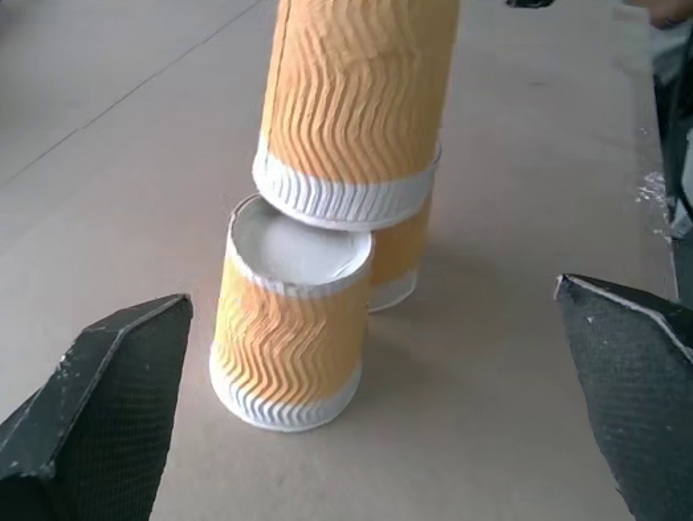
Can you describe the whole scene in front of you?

Three orange and white paper cups with wavy ridges stand upside down on a plain greyish-brown surface, with one stacked on top of the other two. Two dark gripper fingers reach in from the left and right edges. Some dark, cluttered items are partly visible along the right side.

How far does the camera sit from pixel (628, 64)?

Roughly 542 mm

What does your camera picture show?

It shows a small stack of orange and white ridged paper cups on a plain surface, between two dark gripper fingers.

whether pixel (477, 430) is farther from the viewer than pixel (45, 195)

No

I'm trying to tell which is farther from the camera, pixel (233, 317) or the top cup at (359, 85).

Pixel (233, 317)

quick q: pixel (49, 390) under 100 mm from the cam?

Yes

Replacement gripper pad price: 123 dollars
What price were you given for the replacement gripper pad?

123 dollars

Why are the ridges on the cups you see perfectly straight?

They aren't straight; the ridges on the cups are wavy.

